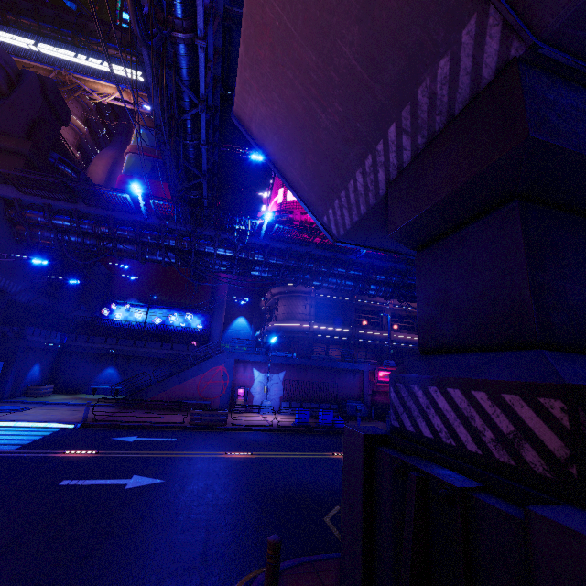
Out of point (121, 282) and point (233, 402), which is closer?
point (233, 402)

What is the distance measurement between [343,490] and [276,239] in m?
17.4

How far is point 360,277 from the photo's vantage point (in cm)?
2366

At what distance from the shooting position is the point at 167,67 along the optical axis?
417 inches

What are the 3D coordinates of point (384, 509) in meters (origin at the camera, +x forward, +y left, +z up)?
(4.15, -1.29, -3.07)

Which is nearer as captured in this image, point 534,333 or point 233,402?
point 534,333

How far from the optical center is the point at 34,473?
9.31 m

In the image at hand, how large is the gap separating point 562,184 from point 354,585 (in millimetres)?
6202

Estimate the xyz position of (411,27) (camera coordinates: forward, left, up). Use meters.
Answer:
(4.15, -1.68, 3.75)

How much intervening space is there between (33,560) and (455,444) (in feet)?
25.4

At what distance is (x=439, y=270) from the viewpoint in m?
4.84

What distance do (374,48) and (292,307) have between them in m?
30.1

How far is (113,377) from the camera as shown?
2755cm

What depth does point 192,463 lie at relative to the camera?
1138 cm

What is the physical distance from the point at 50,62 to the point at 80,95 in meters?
6.19

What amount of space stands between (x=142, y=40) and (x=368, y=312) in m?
33.0

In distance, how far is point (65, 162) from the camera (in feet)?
96.8

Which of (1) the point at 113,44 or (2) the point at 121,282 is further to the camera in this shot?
(1) the point at 113,44

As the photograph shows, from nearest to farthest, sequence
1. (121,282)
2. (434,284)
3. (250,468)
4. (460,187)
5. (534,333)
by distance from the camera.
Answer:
(534,333) → (460,187) → (434,284) → (250,468) → (121,282)

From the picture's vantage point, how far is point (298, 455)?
44.6ft

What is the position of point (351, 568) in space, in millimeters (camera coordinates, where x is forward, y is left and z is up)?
(4469, -887, -4196)

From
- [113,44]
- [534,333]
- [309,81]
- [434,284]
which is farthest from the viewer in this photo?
[113,44]

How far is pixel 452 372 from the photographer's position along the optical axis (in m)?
3.87
